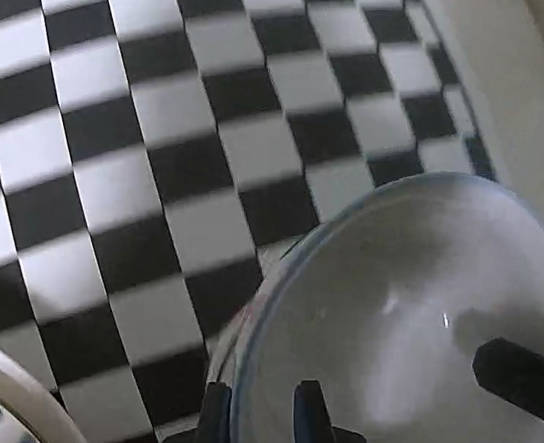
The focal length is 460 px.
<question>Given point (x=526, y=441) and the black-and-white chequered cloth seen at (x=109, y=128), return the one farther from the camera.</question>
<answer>The black-and-white chequered cloth seen at (x=109, y=128), it's more distant.</answer>
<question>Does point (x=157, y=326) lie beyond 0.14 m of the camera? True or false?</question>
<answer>true</answer>
